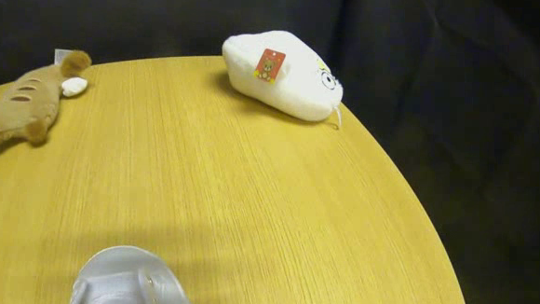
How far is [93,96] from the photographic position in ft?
1.466

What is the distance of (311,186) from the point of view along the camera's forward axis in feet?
1.140

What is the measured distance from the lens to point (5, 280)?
0.175 m

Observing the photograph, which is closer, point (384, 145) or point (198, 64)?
point (198, 64)

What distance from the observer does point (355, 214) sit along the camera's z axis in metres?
0.328

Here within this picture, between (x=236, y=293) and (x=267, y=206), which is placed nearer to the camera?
(x=236, y=293)

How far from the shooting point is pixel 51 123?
375 mm

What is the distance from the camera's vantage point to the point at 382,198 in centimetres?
36.3

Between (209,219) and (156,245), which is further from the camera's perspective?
(209,219)

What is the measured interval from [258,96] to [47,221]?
1.096ft

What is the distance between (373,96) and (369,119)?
0.078 metres

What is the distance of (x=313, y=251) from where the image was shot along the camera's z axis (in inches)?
10.85

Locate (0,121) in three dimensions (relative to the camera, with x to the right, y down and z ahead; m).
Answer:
(-0.344, -0.078, 0.296)

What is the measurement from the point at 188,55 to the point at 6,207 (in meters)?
0.584

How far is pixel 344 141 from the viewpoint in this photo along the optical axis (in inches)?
17.43

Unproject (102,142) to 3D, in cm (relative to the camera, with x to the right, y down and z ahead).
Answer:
(-20.9, -2.3, 35.2)

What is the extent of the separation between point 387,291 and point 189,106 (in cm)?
37.5
